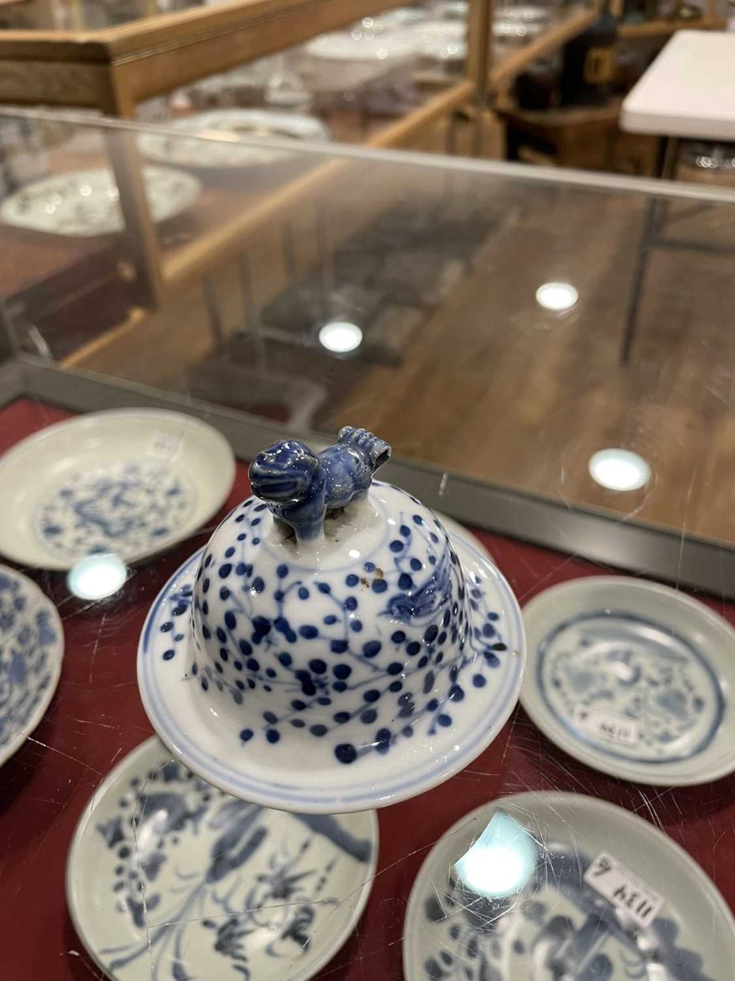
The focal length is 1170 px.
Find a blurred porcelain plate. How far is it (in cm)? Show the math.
Position in the image: (230, 129)
Edge pixels: (140, 148), (326, 129)
Size in pixels = sqrt((326 - 140)^2 + (148 - 129)^2) = 187 px
Real size ≈ 26.0 cm
Distance from the camera = focal length * real size / size in pixels = 1170 * 26.0 / 187 = 162.7 cm
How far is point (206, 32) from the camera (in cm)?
128.7
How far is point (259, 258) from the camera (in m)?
1.419
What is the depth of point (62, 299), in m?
1.319
